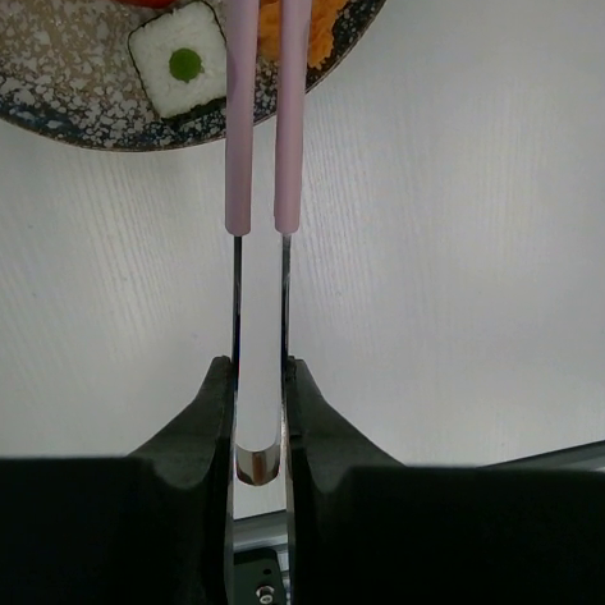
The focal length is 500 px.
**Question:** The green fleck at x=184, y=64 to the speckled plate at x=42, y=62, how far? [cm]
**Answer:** ~7.1 cm

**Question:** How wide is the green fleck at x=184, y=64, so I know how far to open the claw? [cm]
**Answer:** ~1.4 cm

